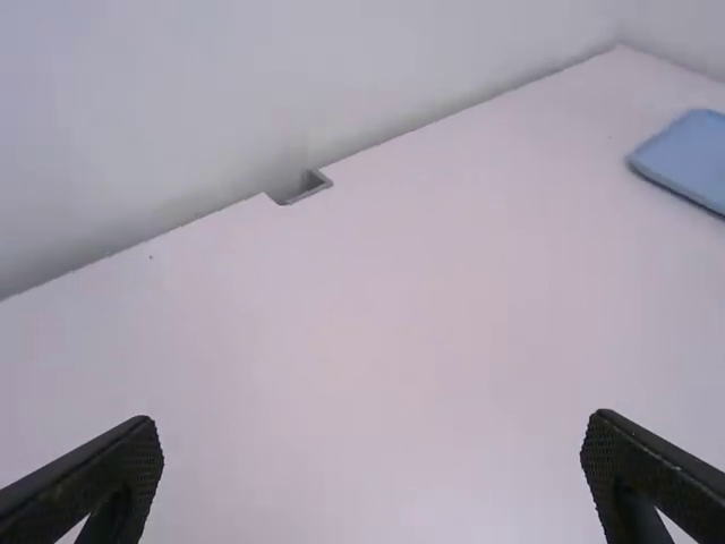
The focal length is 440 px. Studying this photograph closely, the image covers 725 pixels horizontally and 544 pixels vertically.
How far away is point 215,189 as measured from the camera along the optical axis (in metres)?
0.429

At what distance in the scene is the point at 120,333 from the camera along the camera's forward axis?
31.6 centimetres

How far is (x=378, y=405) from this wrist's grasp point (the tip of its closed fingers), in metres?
0.213

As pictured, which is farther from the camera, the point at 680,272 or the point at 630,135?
the point at 630,135

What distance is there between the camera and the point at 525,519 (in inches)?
10.30

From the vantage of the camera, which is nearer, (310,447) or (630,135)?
(310,447)

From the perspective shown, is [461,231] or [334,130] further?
[334,130]

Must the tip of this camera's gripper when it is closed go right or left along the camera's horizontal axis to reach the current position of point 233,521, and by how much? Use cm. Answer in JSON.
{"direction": "left", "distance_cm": 7.8}

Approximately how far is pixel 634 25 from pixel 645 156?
43.6cm

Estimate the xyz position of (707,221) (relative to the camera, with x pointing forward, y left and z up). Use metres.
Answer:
(0.488, -0.374, 0.061)

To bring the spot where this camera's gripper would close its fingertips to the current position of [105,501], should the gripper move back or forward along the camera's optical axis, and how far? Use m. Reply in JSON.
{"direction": "back", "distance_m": 0.018}

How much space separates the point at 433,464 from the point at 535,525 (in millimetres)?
68

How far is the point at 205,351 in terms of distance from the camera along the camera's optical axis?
1.031 feet

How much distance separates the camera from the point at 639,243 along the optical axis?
448mm

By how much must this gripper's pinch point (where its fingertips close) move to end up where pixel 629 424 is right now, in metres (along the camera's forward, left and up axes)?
(-0.013, -0.048, 0.007)

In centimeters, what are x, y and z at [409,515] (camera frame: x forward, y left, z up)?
(25.7, -2.2, -14.0)

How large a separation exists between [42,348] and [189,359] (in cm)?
10.1

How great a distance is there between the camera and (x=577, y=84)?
27.74 inches

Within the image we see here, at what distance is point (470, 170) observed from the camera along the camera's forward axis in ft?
1.653

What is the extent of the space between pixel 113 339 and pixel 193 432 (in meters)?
0.097

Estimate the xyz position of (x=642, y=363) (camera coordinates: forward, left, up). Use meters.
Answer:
(0.348, -0.215, -0.069)

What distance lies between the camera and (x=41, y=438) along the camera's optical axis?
26.3cm

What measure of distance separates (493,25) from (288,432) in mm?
551

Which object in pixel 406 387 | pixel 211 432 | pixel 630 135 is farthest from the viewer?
pixel 630 135

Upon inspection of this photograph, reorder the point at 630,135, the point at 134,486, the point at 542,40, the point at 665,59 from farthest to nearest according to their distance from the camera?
the point at 665,59 > the point at 542,40 > the point at 630,135 > the point at 134,486

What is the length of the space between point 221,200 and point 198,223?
4.8 cm

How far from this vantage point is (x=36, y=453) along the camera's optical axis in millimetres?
257
